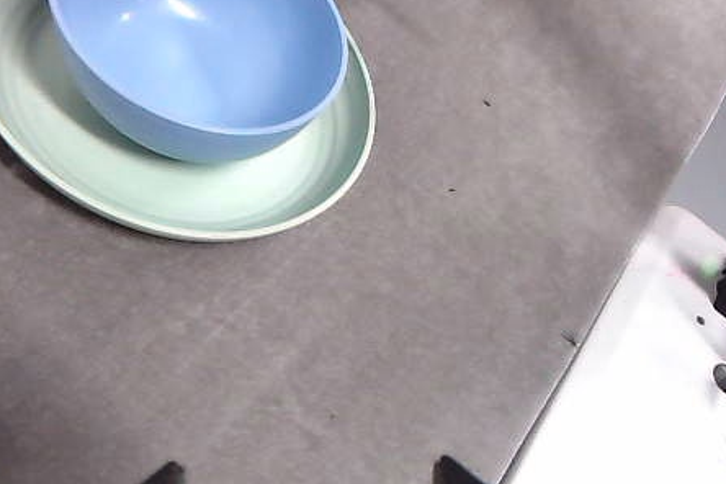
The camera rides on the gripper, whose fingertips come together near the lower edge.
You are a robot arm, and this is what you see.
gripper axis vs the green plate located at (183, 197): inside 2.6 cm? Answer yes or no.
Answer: no
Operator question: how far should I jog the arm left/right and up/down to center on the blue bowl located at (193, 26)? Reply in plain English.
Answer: 6.4 cm to the left and 7.0 cm up should do it.
